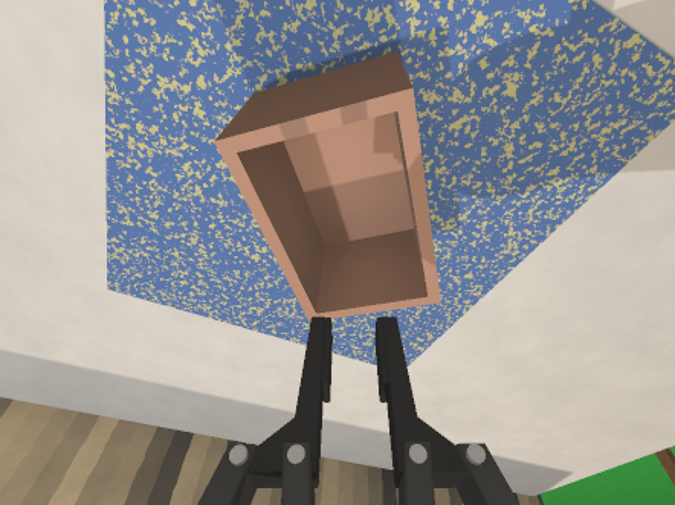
What's the distance to the bin seen at (339, 188) from the camera position in centimetres? Leave out the unit. 23.8
depth from camera for the surface at (197, 351)
(in centimetres) Leave out the unit. 38.7
For this image, determine the depth of the surface at (648, 167). (in centimetres) Leave out the unit. 22.0
50 cm: is the surface at (432, 136) farther than that from the camera? No
Range to the surface at (629, 170) in centimetres? Leave out the unit. 22.2
Is the distance from the camera to the surface at (187, 92) greater than the distance to the surface at (57, 443)? No
Determine whether the surface at (226, 22) is located at a distance greater than 40 cm from the camera. No
